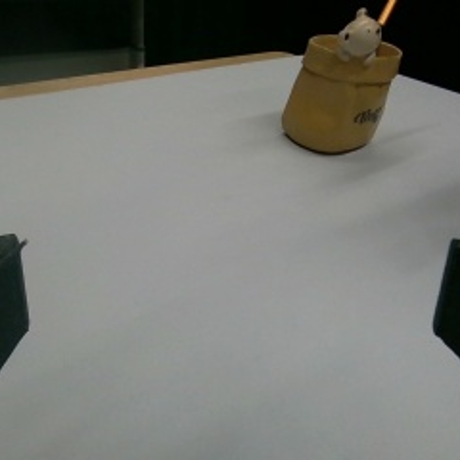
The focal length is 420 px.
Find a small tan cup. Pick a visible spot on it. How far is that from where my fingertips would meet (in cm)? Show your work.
Where the fingertips would meet: pixel (223, 258), depth ~ 11.4 cm
Small tan cup: pixel (336, 104), depth ~ 32.2 cm
Forward = object depth - fingertip depth = 32.2 - 11.4 = 20.8 cm
Right of the fingertips ~ 10.5 cm
Down from the fingertips ~ -10.5 cm
Distance = sqrt(forward**2 + right**2 + down**2) = sqrt(20.8**2 + 10.5**2 + (-10.5)**2) = 25.6 cm
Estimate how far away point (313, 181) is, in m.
0.312
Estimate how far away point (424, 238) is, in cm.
26.2
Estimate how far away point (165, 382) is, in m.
0.167
